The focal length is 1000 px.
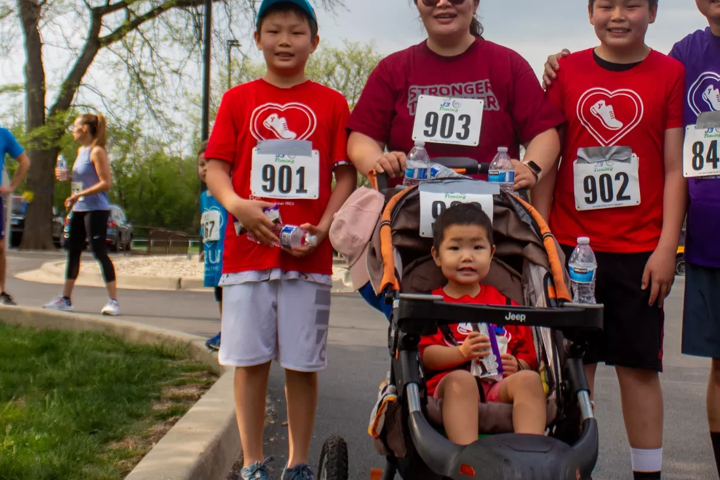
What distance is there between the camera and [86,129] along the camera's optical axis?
30.9ft

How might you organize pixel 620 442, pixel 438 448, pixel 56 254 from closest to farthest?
pixel 438 448, pixel 620 442, pixel 56 254

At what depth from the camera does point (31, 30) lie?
88.8ft

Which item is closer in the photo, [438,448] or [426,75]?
[438,448]

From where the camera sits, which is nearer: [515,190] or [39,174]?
[515,190]

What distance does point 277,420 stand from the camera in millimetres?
5571

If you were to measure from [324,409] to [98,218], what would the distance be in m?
4.53

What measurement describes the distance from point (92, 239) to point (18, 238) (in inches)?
973

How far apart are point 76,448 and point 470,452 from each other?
2.09 m

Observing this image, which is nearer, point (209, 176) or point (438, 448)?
point (438, 448)

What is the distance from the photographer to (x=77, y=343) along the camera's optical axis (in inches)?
276

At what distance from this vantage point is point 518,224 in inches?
132

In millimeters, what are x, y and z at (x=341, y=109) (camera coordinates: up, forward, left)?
(534, 4110, 72)

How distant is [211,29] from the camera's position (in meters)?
25.1

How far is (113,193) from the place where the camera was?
6323 cm

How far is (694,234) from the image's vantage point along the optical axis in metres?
3.59

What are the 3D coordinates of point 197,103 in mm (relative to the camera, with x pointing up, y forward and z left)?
(4098, 30435, 4797)

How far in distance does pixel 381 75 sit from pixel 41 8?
25.2 m

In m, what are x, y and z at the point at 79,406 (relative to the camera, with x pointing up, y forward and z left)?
(-0.77, 4.93, 1.30)

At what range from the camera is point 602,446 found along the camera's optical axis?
16.7 ft

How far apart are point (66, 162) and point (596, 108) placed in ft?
112

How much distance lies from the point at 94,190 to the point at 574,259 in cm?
698

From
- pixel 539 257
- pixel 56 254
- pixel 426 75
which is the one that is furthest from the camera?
pixel 56 254
